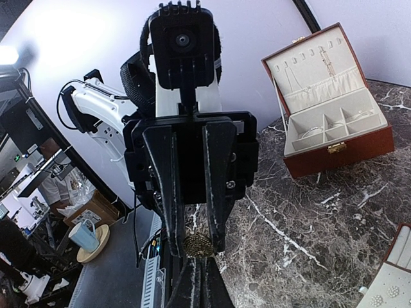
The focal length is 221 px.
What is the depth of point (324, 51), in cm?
43.8
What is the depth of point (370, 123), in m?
0.373
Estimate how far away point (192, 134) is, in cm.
15.0
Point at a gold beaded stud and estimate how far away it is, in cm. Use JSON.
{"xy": [198, 245], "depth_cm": 9.5}
